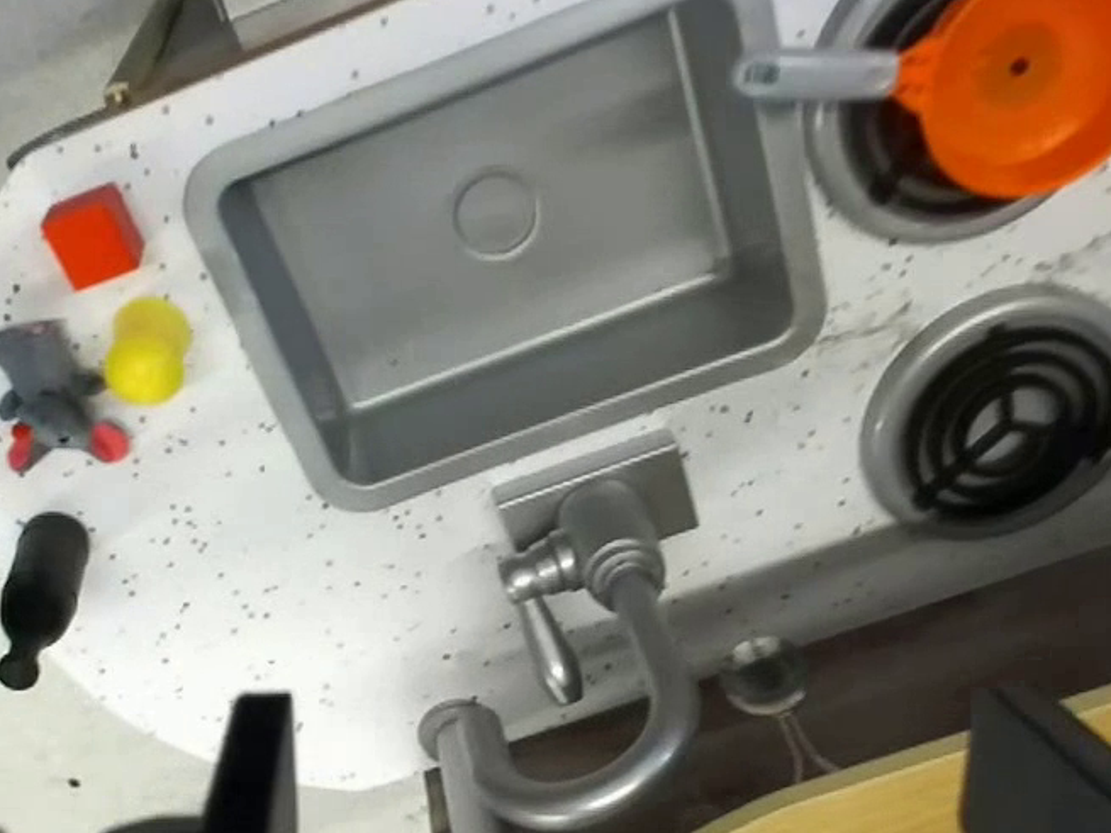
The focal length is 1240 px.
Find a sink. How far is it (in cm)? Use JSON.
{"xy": [513, 236], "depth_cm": 60.2}
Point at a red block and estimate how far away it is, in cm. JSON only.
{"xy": [94, 236], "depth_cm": 49.1}
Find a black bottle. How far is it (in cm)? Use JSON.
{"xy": [43, 594], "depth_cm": 54.0}
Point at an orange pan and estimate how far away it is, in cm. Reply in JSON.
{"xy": [1054, 83], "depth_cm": 48.3}
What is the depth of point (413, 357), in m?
0.629
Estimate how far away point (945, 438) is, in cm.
58.7
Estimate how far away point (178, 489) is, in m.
0.584
